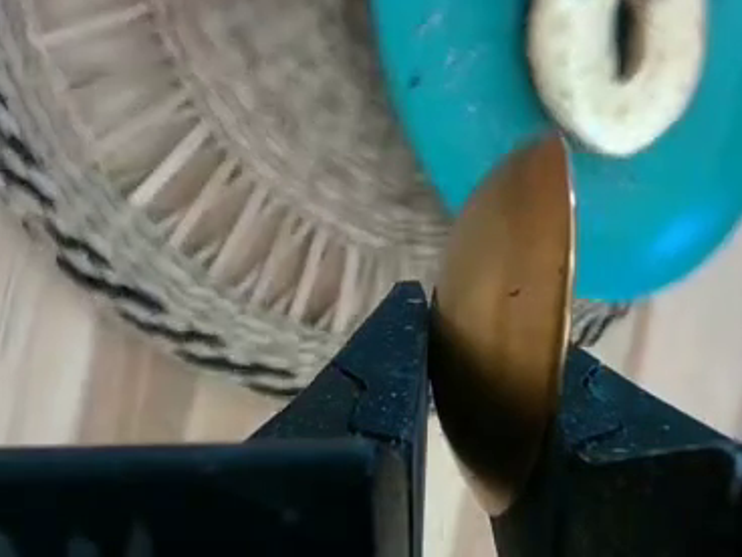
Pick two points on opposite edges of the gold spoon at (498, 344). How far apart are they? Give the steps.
True size ≈ 4.6 cm
Endpoints: (484, 506), (516, 153)
Size in the image = √((516 - 484)² + (506 - 153)²) = 354 px
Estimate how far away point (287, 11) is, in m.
0.225
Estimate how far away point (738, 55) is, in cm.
33.7
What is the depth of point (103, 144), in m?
0.198
